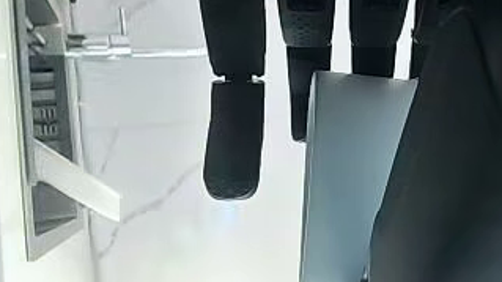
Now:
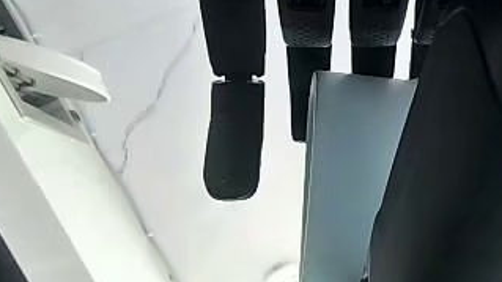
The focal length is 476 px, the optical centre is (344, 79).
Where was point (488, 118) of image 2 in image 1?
on the gripper
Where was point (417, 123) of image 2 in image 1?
on the gripper
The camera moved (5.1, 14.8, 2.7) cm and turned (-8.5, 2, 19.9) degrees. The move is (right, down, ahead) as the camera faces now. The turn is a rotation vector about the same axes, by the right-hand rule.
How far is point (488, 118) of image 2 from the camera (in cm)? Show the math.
Same point in image 1: it moves with the camera, so can't triangulate
Estimated depth ≈ 6.4 cm
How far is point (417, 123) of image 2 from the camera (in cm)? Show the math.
Same point in image 1: it moves with the camera, so can't triangulate
Estimated depth ≈ 7.6 cm
